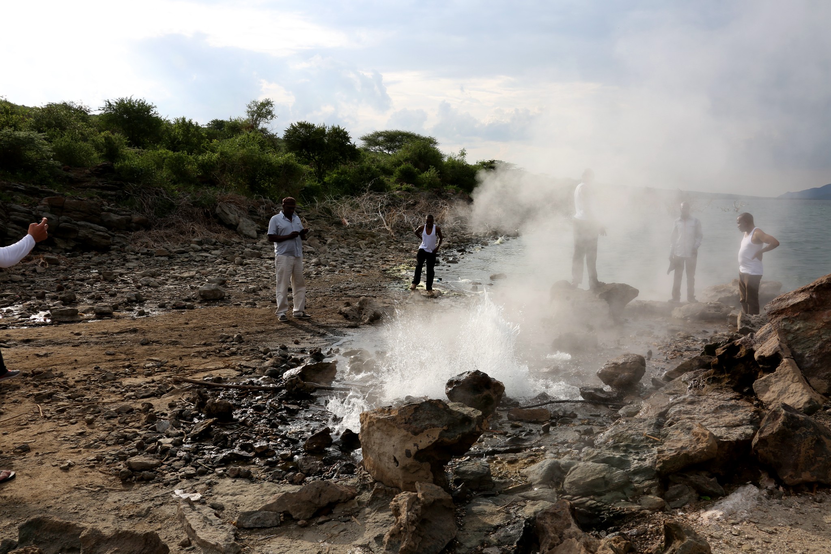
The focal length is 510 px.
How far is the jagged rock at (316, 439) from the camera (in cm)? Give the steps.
Opposite edges: (305, 450), (331, 430)
Physical span: about 25.8 cm
Span in pixels = sqrt((331 - 305)^2 + (450 - 430)^2) = 33 px
Distance from the camera = focal length * physical span / span in pixels = 510 * 25.8 / 33 = 398.7 cm
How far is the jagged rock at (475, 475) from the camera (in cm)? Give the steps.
Opposite edges: (453, 476), (491, 476)
Physical span: about 25.8 cm
Span in pixels = 491 - 453 = 38 px
Distance from the camera = focal length * physical span / span in pixels = 510 * 25.8 / 38 = 346.3 cm
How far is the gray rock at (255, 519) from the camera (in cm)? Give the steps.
Opposite edges: (236, 520), (280, 518)
Physical span: about 26.2 cm
Span in pixels = sqrt((280 - 236)^2 + (520 - 518)^2) = 44 px
Distance from the camera = focal length * physical span / span in pixels = 510 * 26.2 / 44 = 303.7 cm
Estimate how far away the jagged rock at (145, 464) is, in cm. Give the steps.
Opposite edges: (126, 464), (159, 460)
Physical span: about 23.8 cm
Span in pixels = sqrt((159 - 126)^2 + (464 - 460)^2) = 33 px
Distance from the camera = focal length * physical span / span in pixels = 510 * 23.8 / 33 = 367.8 cm
